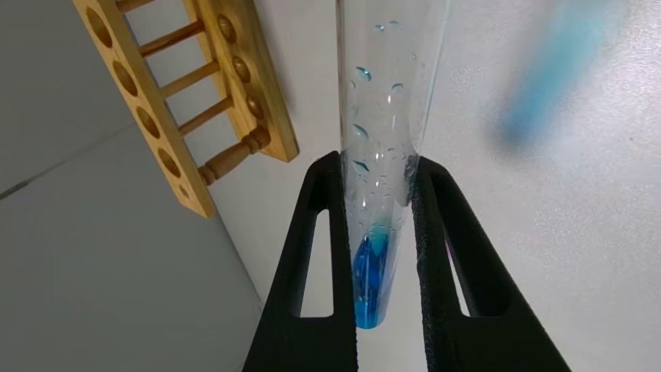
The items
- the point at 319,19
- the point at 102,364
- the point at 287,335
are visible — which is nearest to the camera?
the point at 287,335

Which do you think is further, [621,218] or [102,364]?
[102,364]

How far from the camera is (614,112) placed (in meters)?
0.17

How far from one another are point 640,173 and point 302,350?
162 millimetres

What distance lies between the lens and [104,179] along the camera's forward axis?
0.50m

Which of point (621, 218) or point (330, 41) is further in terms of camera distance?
point (330, 41)

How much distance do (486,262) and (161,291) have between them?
0.56 m

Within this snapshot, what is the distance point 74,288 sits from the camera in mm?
512

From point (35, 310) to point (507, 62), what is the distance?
51.1 centimetres

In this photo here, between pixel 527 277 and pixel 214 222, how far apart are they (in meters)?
0.44

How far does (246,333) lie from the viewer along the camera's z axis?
723mm

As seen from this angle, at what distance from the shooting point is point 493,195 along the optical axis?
241 millimetres

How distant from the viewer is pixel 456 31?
20.2 centimetres

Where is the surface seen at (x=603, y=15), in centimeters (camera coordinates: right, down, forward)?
(9.1, -5.7, 15.7)

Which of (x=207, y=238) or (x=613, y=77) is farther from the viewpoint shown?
(x=207, y=238)

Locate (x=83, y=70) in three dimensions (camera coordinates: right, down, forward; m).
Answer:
(-0.232, -0.109, 0.450)

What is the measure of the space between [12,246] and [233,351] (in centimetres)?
35.6

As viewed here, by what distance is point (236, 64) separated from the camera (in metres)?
0.33

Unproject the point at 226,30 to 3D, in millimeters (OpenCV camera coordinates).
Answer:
(-69, -102, 314)

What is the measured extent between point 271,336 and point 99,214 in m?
0.49

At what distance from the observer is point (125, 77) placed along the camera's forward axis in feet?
0.91

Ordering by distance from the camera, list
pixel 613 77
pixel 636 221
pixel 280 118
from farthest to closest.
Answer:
pixel 280 118
pixel 636 221
pixel 613 77

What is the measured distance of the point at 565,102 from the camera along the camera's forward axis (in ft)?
0.60
